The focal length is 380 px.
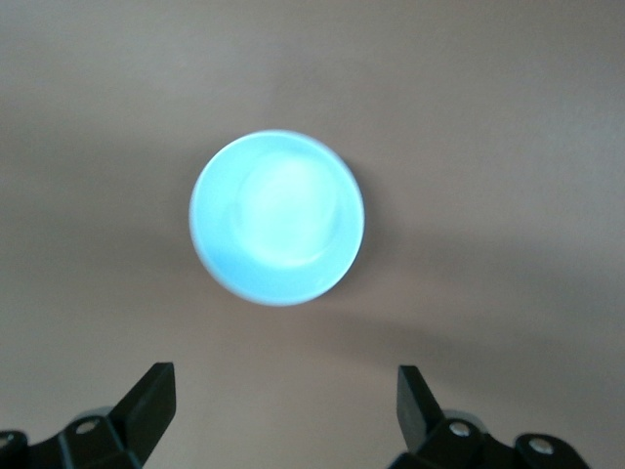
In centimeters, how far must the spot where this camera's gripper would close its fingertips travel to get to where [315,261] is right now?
13.7

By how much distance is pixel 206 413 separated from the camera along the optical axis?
0.351m

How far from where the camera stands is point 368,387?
323 mm

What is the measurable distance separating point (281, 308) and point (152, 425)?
192 mm

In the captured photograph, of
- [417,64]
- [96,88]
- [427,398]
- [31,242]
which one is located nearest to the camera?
[427,398]

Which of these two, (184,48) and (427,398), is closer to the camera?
(427,398)

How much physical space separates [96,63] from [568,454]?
364 millimetres

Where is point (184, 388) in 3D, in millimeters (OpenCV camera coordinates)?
(-121, 141, 348)

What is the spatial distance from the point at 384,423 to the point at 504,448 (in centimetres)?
24.8

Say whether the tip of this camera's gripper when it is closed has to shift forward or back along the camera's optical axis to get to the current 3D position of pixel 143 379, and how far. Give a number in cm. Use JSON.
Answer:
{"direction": "back", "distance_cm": 3.1}

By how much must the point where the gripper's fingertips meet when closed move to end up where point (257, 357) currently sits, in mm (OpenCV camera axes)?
(-40, 46, 167)

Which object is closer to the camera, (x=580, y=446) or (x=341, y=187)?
(x=341, y=187)

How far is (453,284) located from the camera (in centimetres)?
29.5

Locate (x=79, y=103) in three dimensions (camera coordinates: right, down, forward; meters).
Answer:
(-0.191, -0.108, 0.303)

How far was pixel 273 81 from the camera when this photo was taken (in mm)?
281

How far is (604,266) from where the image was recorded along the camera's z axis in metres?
0.277

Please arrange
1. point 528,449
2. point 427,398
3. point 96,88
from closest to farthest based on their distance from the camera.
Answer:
point 528,449
point 427,398
point 96,88

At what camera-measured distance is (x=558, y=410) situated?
305 millimetres

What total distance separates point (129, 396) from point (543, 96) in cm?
29.8

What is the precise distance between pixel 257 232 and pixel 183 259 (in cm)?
7.3

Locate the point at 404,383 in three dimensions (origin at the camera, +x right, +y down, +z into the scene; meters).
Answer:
(0.032, 0.053, 0.134)

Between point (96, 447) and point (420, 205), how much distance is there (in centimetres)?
24.5

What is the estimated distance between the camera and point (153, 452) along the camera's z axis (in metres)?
0.370

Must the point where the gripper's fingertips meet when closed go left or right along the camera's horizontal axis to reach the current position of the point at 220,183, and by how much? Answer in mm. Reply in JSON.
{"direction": "left", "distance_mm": 58}

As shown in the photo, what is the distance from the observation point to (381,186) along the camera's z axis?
0.287m

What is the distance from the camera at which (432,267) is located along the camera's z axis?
29.4 centimetres

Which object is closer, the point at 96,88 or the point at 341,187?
the point at 341,187
